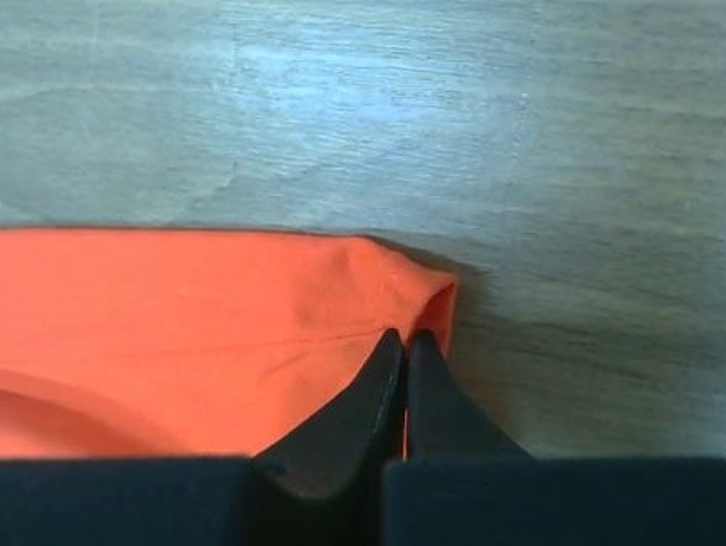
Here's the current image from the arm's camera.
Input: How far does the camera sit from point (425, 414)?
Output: Estimated at 95 millimeters.
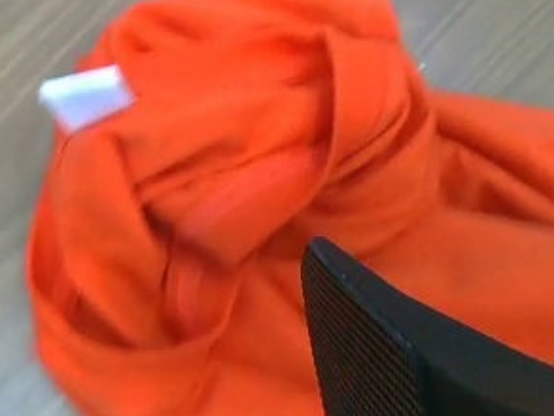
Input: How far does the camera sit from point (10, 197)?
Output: Estimated at 306 millimeters.
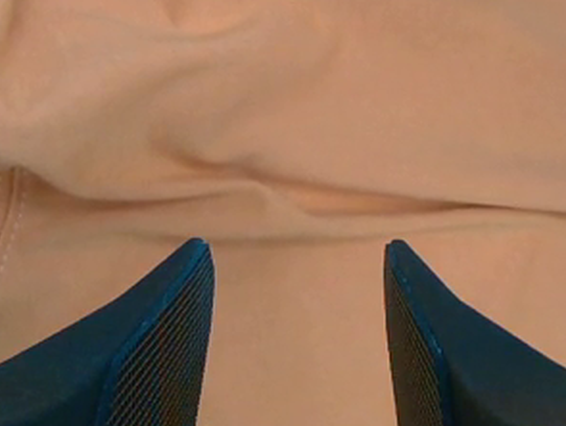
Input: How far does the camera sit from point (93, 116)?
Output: Estimated at 197 millimeters.
